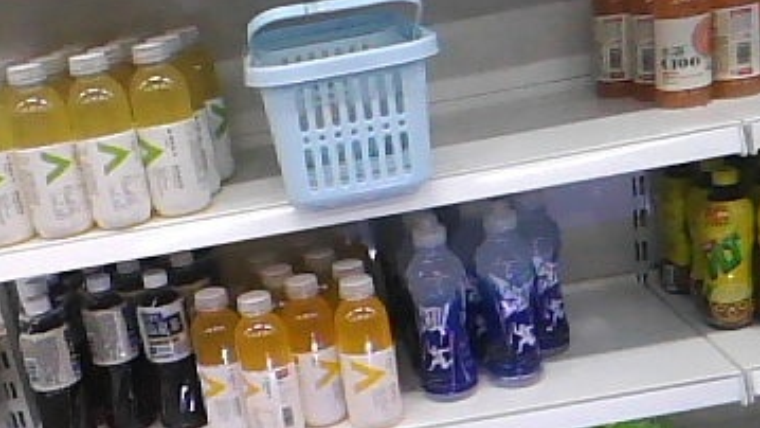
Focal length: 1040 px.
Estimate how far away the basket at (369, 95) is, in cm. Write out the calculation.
True size: about 16.1 cm
Opposite edges: (268, 113), (427, 86)
Size in the image = sqrt((427 - 268)^2 + (113 - 86)^2) = 161 px
Distance from the camera = focal length * true size / size in the image = 1040 * 16.1 / 161 = 104.0 cm
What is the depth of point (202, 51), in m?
1.243
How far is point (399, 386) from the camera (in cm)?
123.9
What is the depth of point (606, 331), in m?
1.402
